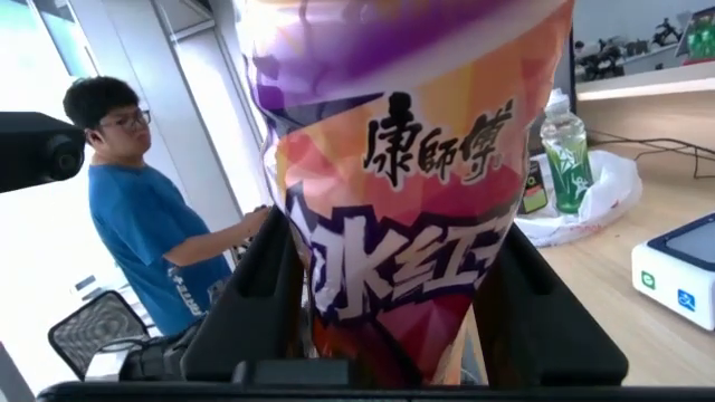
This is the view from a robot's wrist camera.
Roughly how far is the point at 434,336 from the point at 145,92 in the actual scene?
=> 2840 millimetres
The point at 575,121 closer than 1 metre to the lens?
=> yes
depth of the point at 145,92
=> 2422 millimetres
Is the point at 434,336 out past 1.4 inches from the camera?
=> yes
